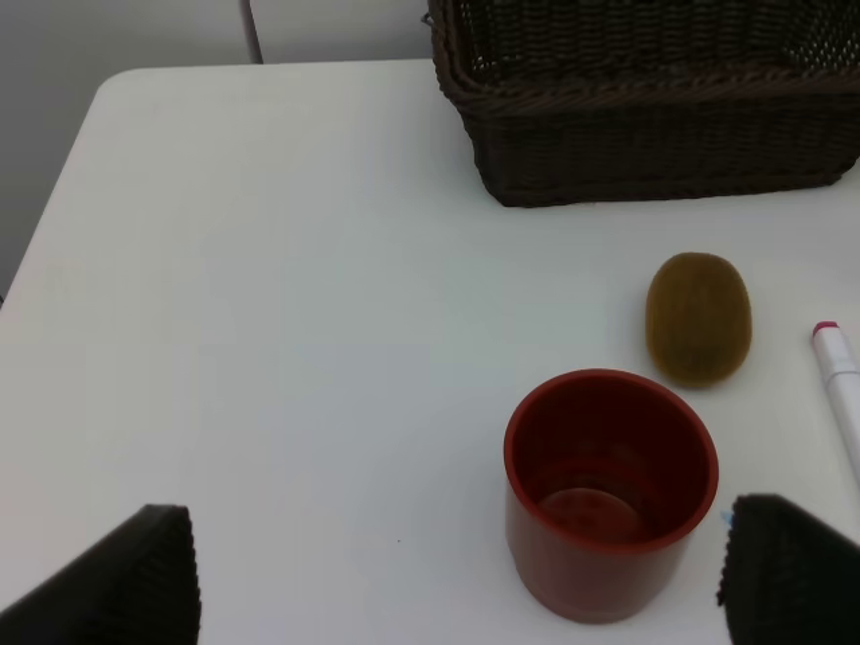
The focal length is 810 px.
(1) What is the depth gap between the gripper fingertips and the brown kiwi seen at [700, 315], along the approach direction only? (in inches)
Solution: approx. 12.0 inches
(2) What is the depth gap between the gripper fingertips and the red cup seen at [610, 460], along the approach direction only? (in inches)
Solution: approx. 9.1 inches
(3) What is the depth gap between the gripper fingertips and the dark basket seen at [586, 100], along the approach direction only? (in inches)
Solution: approx. 14.3 inches
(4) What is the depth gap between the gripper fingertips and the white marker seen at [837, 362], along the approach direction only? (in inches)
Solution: approx. 11.5 inches
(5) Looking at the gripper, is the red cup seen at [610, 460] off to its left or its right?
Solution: right
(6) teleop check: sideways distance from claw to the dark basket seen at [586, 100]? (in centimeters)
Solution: 8.1 centimeters to the right
